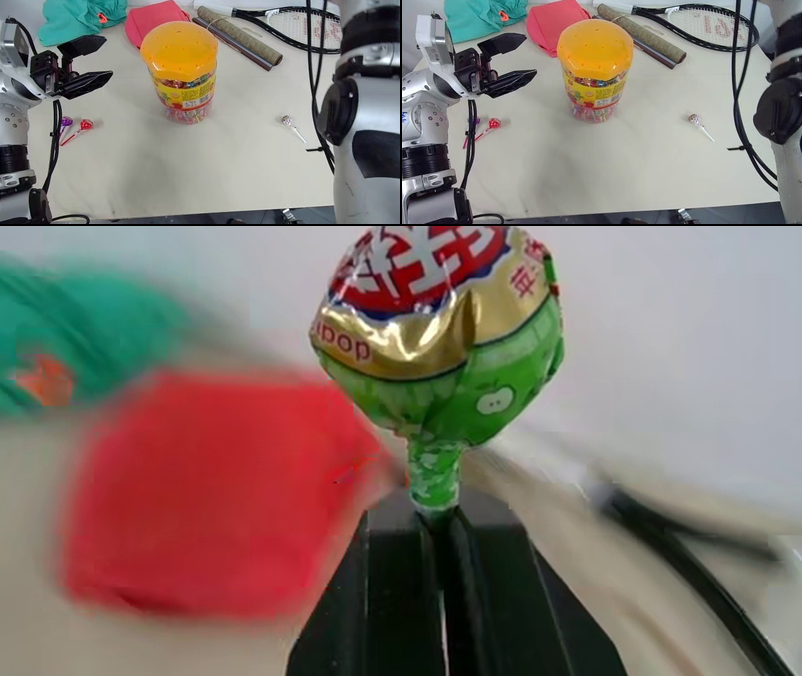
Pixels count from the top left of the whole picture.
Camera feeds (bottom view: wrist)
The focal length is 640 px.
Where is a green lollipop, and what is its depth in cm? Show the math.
Pixel: (437, 331)
Opposite edges: (369, 417), (515, 226)
Size in pixels = sqrt((515 - 369)^2 + (417 - 226)^2) = 240 px
True size ≈ 3.0 cm
Depth = focal length * true size / size in pixels = 640 * 3.0 / 240 = 8.0 cm
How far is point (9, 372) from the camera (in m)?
0.573
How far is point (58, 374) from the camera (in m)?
0.594
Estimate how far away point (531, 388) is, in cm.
8.1
